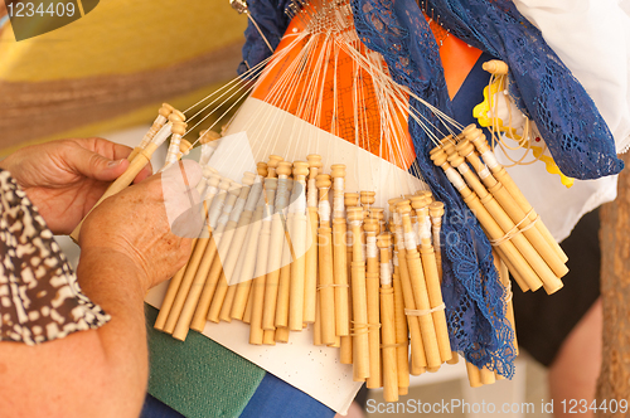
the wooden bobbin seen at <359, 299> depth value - 0.37 metres.
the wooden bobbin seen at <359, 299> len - 0.11 metres.
